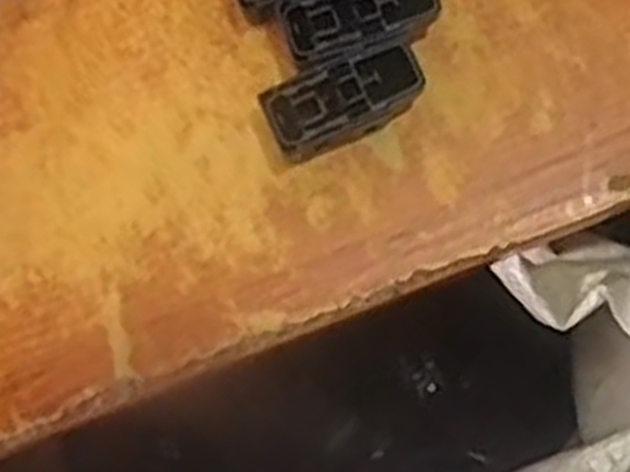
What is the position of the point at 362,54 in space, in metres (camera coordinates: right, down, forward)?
(0.015, -0.056, 0.333)

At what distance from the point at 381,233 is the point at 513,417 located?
0.268 metres

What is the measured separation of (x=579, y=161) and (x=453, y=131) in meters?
0.042

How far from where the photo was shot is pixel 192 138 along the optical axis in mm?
352

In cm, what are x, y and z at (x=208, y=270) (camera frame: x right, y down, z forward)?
(-3.3, 1.1, 34.5)

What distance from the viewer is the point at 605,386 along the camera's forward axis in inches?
19.04

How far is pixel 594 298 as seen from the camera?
0.446m

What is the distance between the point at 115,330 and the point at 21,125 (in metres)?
0.074

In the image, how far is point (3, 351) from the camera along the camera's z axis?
34.5cm

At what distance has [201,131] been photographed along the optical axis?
352mm

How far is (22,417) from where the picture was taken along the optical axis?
34.0cm

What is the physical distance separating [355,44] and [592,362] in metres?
0.232

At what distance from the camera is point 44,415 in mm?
340

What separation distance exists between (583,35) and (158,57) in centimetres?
14.0

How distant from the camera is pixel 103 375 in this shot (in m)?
0.341

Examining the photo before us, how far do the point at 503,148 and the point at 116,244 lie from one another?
12.7 centimetres

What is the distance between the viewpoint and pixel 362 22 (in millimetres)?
336

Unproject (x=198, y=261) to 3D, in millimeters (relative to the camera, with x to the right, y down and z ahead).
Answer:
(-36, 8, 346)
